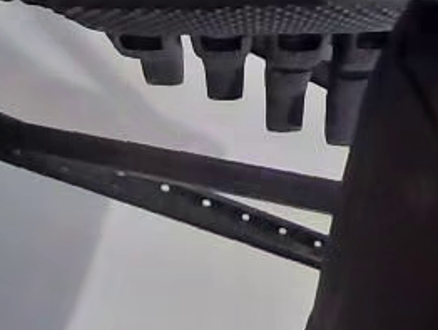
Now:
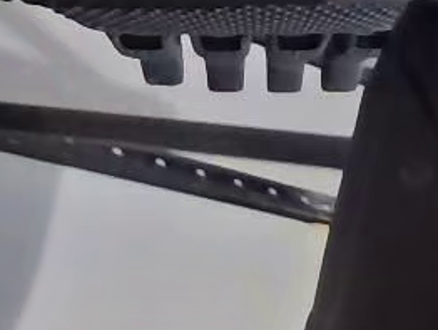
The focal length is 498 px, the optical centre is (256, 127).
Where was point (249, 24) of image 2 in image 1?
on the gripper
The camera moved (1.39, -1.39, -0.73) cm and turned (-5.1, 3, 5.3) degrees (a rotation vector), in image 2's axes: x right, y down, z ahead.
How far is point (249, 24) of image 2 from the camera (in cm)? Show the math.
In image 1: it moves with the camera, so can't triangulate
Depth by eye ≈ 7.4 cm
